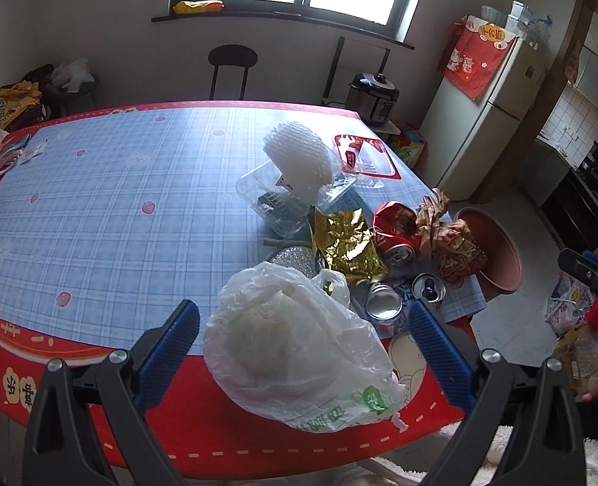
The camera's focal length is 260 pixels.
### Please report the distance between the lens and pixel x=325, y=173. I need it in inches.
Its depth is about 13.7 inches.

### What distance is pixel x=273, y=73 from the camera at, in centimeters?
It's about 126.8 centimeters away.

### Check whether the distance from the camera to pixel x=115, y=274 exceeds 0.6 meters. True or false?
false

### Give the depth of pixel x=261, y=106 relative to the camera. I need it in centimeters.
About 63.4 centimeters from the camera.

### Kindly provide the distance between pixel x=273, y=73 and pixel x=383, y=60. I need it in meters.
0.723 meters or so.

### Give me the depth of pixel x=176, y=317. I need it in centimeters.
Depth: 9.3 centimeters.

